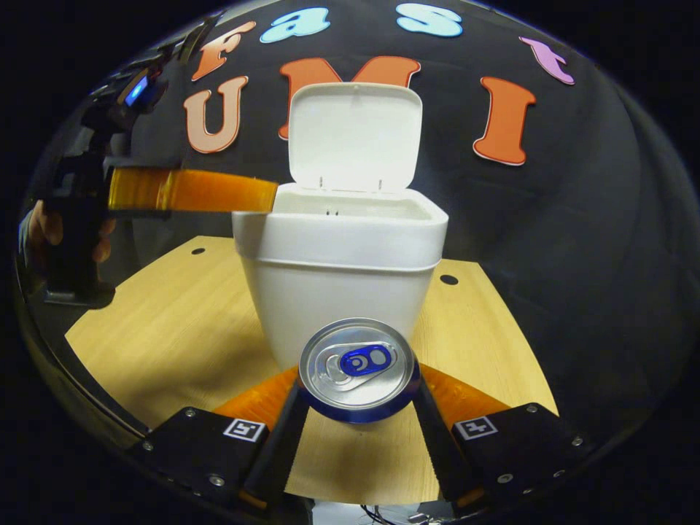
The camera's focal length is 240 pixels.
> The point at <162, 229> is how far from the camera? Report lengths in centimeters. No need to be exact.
Roughly 47 cm.
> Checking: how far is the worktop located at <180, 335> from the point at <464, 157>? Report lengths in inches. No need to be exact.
It comes to 25 in.
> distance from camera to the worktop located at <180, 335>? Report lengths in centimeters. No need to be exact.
That's 28 cm.
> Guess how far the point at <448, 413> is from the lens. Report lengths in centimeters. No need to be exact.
8 cm.
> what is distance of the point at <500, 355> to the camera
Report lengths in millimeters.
That's 277 mm.
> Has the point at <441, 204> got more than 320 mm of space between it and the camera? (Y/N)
Y
